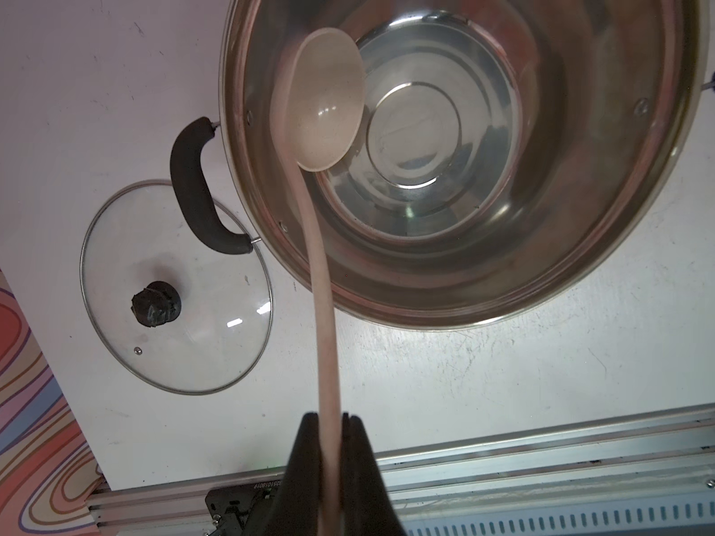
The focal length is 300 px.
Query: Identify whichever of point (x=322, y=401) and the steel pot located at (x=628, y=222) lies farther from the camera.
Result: the steel pot located at (x=628, y=222)
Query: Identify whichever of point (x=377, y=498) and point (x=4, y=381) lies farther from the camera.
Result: point (x=4, y=381)
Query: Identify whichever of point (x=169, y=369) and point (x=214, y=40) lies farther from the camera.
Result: point (x=169, y=369)
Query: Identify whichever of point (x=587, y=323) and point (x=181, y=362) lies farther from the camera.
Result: point (x=181, y=362)
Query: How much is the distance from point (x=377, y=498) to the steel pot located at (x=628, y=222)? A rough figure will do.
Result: 21 cm
